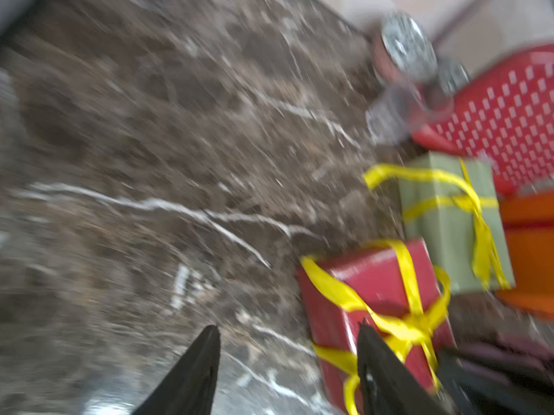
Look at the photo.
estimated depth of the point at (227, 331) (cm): 24.1
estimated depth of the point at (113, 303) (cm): 21.6
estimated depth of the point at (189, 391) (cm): 6.9
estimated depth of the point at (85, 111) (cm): 24.3
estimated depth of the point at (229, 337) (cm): 24.0
